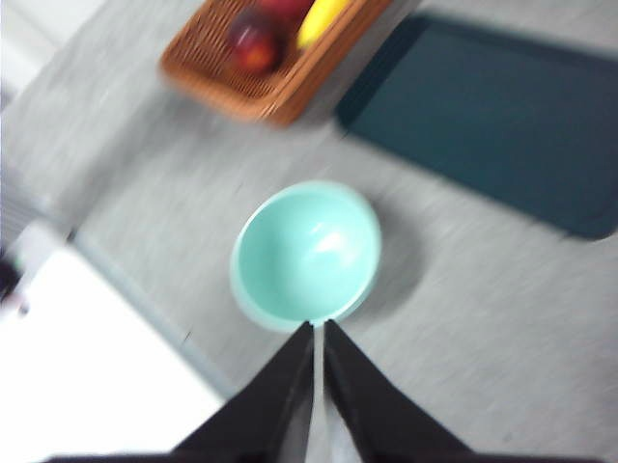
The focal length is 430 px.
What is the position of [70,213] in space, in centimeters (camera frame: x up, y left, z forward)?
(2.0, 29.8, 53.0)

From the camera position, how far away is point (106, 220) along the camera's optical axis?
1.654 feet

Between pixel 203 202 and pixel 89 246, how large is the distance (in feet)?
0.490

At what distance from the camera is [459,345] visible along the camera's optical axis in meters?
0.319

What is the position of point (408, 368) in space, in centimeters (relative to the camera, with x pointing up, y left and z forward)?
(-10.4, -6.9, 32.5)

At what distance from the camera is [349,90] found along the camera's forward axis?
44.8 centimetres

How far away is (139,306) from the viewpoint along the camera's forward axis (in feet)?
1.445

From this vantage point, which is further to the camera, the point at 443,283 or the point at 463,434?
the point at 443,283

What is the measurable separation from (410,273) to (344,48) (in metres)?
0.255

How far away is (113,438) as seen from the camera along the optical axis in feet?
1.275

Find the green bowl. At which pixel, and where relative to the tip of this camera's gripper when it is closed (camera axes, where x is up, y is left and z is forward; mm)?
(306, 254), offset (8, 10, 260)

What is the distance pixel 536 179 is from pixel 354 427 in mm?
324

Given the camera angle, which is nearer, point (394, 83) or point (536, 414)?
point (536, 414)

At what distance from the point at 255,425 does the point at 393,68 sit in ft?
1.400

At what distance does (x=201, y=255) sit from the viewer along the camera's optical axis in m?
0.437

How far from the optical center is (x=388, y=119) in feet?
1.371

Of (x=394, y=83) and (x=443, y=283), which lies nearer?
(x=443, y=283)

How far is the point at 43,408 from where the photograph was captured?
0.429m
